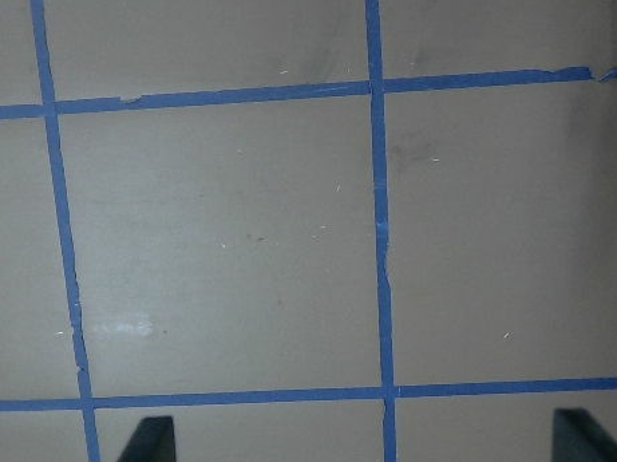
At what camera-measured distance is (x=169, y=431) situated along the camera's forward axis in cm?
14.4

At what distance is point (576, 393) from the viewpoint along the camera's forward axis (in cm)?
49.1

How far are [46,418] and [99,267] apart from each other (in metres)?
0.140

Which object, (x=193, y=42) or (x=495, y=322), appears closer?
(x=193, y=42)

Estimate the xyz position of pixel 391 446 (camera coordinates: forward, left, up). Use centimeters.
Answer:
(50.9, -6.7, -17.4)

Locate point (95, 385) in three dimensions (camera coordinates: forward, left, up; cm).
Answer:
(51.0, 17.2, -12.5)

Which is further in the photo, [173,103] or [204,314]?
[204,314]

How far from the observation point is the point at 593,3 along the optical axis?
0.427 metres

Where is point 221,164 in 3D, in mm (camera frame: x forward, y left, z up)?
(466, 65, 50)

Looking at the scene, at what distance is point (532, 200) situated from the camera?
18.11 inches

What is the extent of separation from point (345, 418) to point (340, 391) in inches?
0.92

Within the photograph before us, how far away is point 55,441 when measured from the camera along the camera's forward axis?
52.3 centimetres

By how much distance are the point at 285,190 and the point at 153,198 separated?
0.102 meters

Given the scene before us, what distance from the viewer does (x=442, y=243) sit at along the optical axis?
470 mm

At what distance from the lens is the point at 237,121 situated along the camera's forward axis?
45.8 cm

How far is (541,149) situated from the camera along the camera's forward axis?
1.481 feet

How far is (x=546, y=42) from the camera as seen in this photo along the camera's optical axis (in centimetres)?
43.5

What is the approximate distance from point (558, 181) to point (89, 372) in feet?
1.298

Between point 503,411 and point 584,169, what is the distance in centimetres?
19.9

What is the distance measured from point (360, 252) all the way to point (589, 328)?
18.6cm

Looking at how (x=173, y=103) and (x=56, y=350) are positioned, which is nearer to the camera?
(x=173, y=103)
